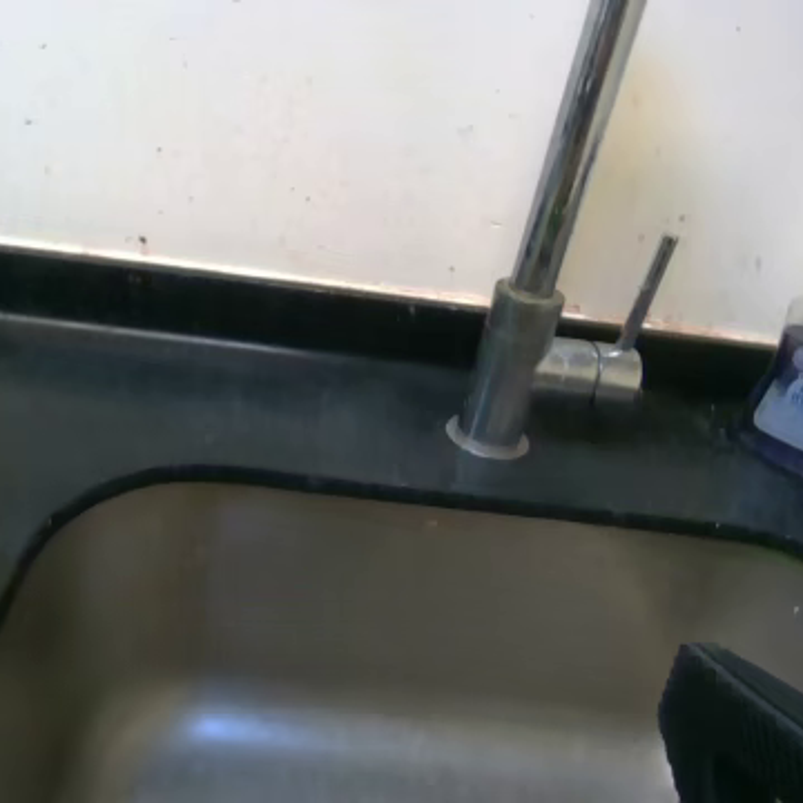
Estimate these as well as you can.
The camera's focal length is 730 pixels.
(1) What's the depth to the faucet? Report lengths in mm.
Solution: 374
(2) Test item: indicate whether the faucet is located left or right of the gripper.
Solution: right
